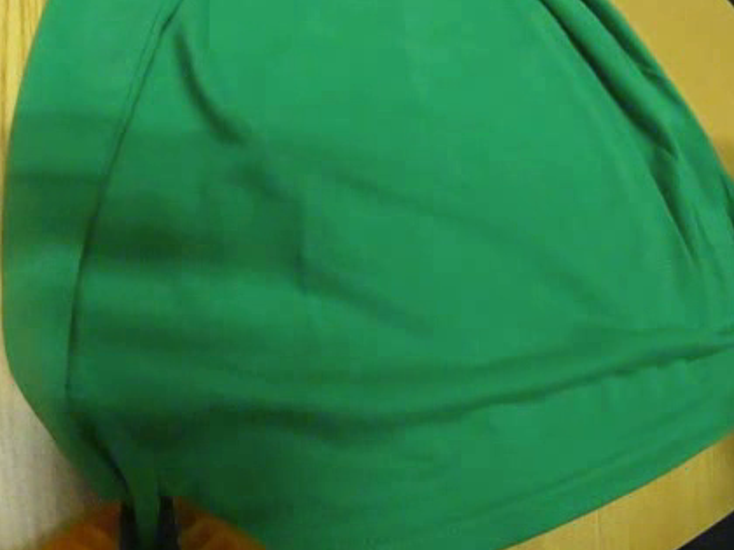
**Using depth, how far is pixel (252, 515) from pixel (184, 138)?**
0.122 m

**I'd like the distance from the camera to pixel (81, 364).**
0.123 m

**Find the distance between pixel (184, 138) and the camera.**
0.153 m

**How much farther into the scene does pixel (596, 161) lie than pixel (252, 515)?**
0.089 m

**How much distance separates the camera from pixel (425, 325)?**
0.171 m

